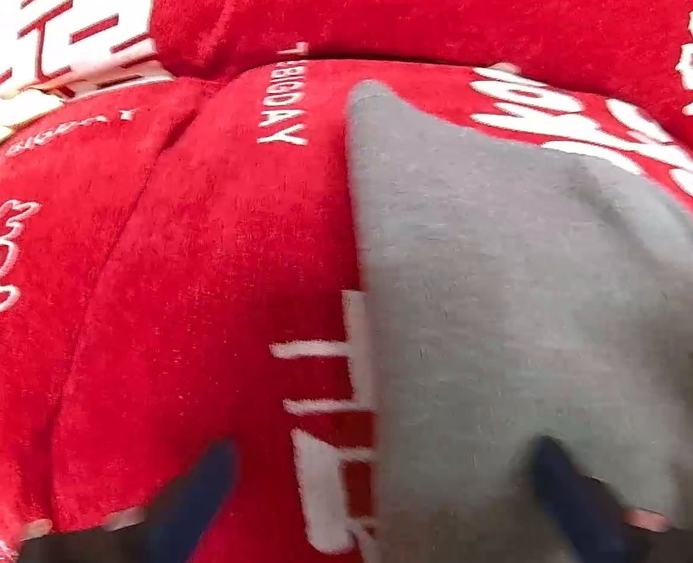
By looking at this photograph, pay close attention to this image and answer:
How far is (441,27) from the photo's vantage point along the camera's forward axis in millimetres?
332

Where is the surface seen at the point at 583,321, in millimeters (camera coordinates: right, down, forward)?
(98, 14, 131)

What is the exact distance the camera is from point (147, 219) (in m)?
0.235

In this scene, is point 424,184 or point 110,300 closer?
point 424,184

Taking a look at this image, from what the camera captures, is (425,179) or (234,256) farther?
(234,256)

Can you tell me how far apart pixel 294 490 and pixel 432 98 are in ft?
1.082

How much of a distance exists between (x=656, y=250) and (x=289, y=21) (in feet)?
1.320

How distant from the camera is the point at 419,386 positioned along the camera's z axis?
119 millimetres

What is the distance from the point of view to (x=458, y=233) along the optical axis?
14.1 centimetres

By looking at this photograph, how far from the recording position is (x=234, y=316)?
176mm

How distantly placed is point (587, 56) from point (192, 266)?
0.478 meters

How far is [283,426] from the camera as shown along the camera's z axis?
0.483ft

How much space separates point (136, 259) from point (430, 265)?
0.182 metres

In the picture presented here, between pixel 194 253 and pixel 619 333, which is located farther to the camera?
pixel 194 253

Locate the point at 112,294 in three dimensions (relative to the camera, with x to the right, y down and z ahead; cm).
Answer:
(-14.7, 0.3, 20.0)

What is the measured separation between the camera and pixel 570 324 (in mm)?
130

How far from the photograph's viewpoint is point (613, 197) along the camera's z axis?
0.566 ft

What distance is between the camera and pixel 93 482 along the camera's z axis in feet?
0.461

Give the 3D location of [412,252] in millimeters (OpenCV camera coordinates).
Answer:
(24, -11, 134)

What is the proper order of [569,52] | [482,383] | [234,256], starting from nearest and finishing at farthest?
[482,383] < [234,256] < [569,52]

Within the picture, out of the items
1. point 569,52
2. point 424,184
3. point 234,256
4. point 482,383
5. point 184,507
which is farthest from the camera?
point 569,52

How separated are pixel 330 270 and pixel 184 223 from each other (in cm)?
10.6

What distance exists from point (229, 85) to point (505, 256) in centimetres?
39.5
